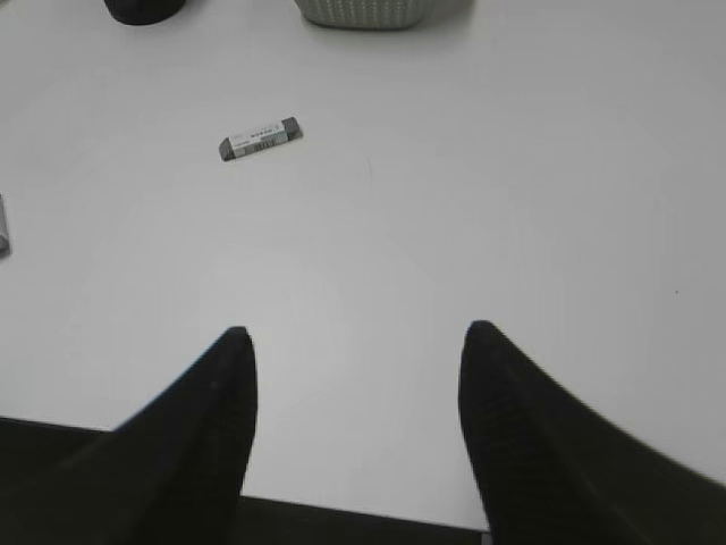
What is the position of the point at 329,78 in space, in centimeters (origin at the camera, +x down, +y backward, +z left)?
(-14.6, -47.1, 3.0)

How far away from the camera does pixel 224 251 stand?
393 millimetres

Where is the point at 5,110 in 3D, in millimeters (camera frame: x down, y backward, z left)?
(-119, -472, 303)

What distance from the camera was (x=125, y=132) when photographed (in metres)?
0.453

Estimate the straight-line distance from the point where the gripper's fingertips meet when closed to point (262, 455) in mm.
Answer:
231

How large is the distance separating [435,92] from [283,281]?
0.668ft

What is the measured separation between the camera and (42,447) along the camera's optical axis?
334 mm

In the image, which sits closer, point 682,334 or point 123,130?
point 682,334

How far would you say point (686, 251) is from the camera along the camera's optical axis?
0.375 meters

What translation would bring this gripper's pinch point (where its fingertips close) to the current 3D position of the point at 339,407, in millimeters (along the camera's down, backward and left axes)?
(68, -214, 14)

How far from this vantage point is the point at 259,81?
1.555 feet

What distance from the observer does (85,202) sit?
1.378ft

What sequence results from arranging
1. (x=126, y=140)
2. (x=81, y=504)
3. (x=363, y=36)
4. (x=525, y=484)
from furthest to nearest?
(x=363, y=36), (x=126, y=140), (x=525, y=484), (x=81, y=504)

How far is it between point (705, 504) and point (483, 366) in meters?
0.045

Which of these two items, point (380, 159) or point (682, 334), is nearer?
point (682, 334)

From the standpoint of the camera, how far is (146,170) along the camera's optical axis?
0.432m

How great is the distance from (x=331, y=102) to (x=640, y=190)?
244 millimetres

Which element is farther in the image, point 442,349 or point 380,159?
point 380,159

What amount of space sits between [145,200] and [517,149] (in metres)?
0.283

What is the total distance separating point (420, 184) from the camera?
41.3cm

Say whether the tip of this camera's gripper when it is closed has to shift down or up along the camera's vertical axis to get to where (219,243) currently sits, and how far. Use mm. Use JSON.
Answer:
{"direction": "up", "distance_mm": 31}

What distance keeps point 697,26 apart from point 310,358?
0.430 m

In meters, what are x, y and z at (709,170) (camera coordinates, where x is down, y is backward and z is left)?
(-0.058, -0.406, -0.249)

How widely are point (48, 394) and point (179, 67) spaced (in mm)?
287

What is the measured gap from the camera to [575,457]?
0.072 meters

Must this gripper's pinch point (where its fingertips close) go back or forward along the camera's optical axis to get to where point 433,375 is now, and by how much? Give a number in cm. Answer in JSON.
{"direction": "forward", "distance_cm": 22.0}

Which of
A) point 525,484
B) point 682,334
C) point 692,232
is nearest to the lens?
point 525,484
